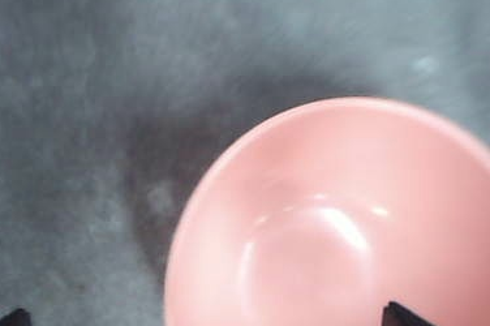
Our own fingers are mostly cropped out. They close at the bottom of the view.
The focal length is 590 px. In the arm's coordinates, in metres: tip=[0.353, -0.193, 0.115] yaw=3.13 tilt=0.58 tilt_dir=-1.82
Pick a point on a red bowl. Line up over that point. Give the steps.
Red bowl: pixel (362, 284)
Where the gripper would land: (189, 319)
Offset right in the image: about 0.070 m
Offset up in the image: about 0.011 m
Image right, in the arm's axes = (cos(yaw), sin(yaw)) = (cos(3.13), sin(3.13)) = (-1.000, 0.012)
Image up, in the arm's axes = (-sin(yaw), cos(yaw)) = (-0.012, -1.000)
Move = offset right * image right + offset up * image up = 0.070 * (-1.000, 0.012) + 0.011 * (-0.012, -1.000) = (-0.070, -0.010) m
Target = tip + move = (0.353, -0.193) + (-0.070, -0.010) = (0.283, -0.203) m
Distance to move = sqrt((-0.070)^2 + (-0.010)^2) = 0.071 m
Lined up before moving (within 0.02 m)? 0.071 >= 0.02, so no
